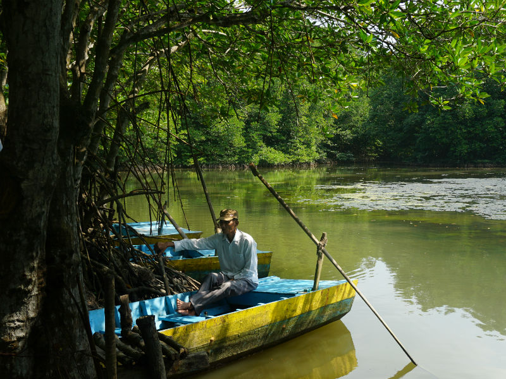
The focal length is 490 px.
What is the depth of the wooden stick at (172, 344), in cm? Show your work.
Endpoints: (158, 332), (186, 355)
Real size ≈ 26.7 cm
Size in the image = √((186 − 158)² + (355 − 332)²) = 36 px
Depth = focal length × real size ÷ size in the image = 490 × 26.7 ÷ 36 = 363.4 cm
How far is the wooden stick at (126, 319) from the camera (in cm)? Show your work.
Endpoints: (121, 295), (125, 337)
Real size ≈ 31.9 cm
Size in the image = √((125 − 121)² + (337 − 295)²) = 42 px
Depth = focal length × real size ÷ size in the image = 490 × 31.9 ÷ 42 = 372.2 cm
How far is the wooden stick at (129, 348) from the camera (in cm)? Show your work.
Endpoints: (115, 341), (142, 359)
Real size ≈ 22.2 cm
Size in the image = √((142 − 115)² + (359 − 341)²) = 32 px
Depth = focal length × real size ÷ size in the image = 490 × 22.2 ÷ 32 = 339.9 cm
